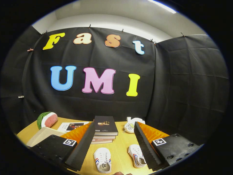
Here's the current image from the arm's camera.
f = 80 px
<question>The printed sheet at (72, 126) and the point at (179, 94): which one is nearer to the camera?</question>
<answer>the printed sheet at (72, 126)</answer>
<question>How far is the wooden table at (118, 148) from where the picture was taken in cm?</question>
<answer>about 35.0 cm</answer>
<question>If I'm looking through this camera, how far away is the small white plush toy at (132, 125) in cm?</question>
<answer>about 55.3 cm</answer>
